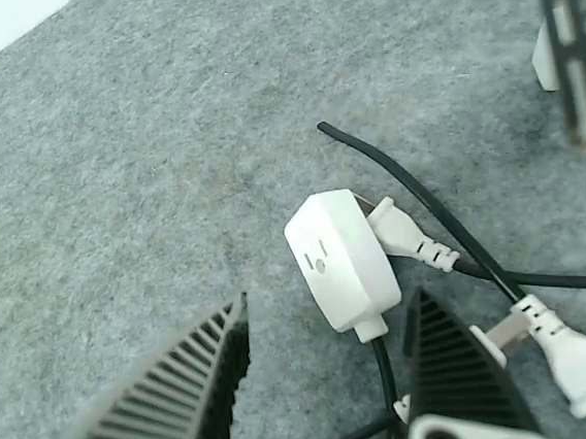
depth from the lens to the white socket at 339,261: 17.2 cm
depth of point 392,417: 16.3 cm
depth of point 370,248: 17.5 cm
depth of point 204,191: 24.2 cm
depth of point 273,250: 21.2 cm
